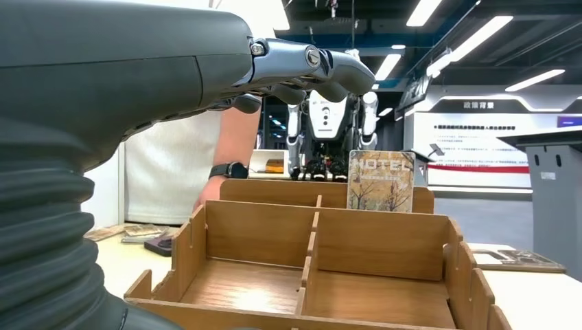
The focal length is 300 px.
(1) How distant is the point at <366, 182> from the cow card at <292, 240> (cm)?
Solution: I don't see any cow card in this image.
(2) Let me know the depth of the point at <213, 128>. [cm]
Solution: 67.6 cm.
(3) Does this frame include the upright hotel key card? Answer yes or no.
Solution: Yes.
